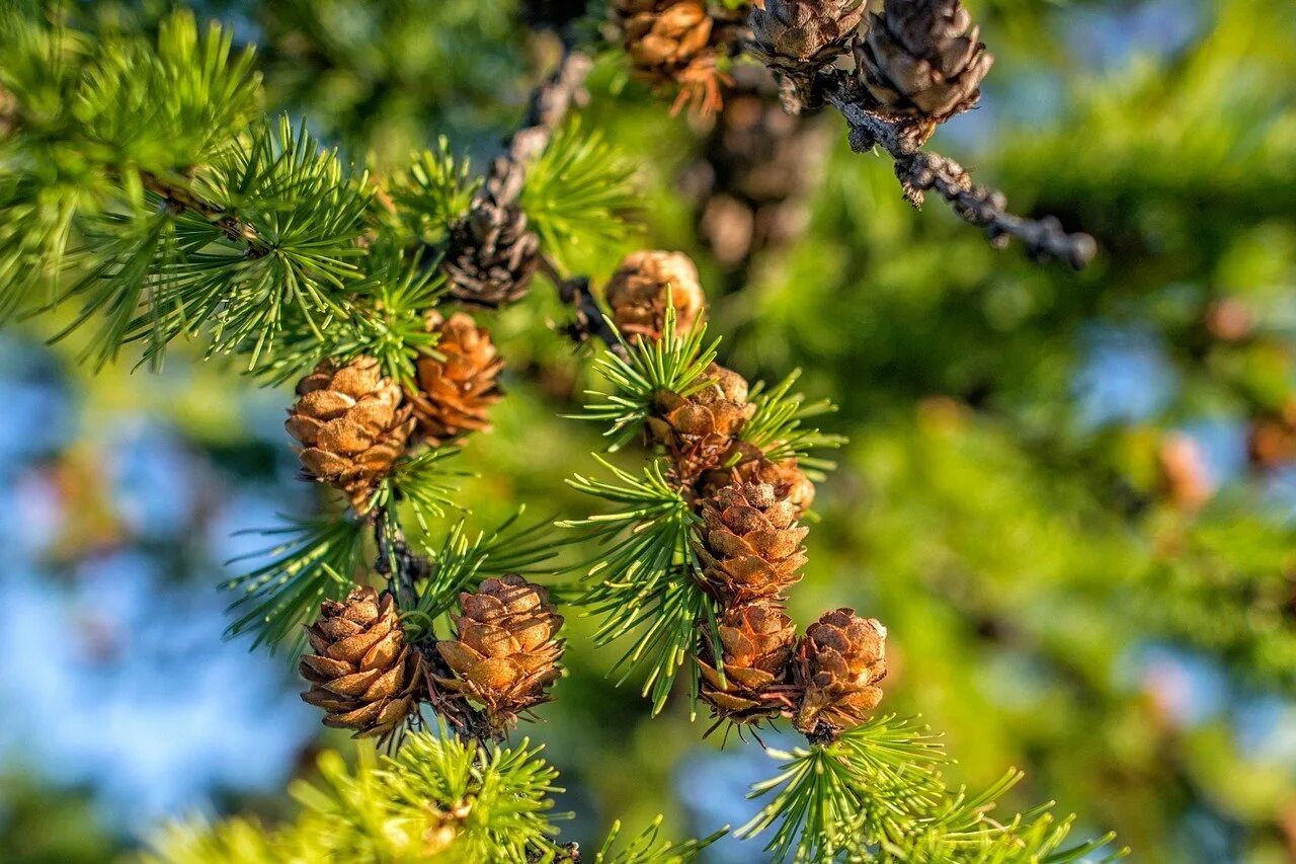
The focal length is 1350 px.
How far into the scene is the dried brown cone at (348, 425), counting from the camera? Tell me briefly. 8.2in or so.
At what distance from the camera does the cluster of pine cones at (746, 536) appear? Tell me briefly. That's 7.6in.
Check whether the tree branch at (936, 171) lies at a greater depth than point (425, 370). Nope
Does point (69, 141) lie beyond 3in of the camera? Yep
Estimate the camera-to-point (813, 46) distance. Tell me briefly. Point (813, 46) sits about 7.6in away.
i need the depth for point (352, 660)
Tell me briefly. 7.6in from the camera.
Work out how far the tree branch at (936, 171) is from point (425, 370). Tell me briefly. 3.6in or so.
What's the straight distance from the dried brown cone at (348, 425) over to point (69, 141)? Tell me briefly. It's about 2.2in.
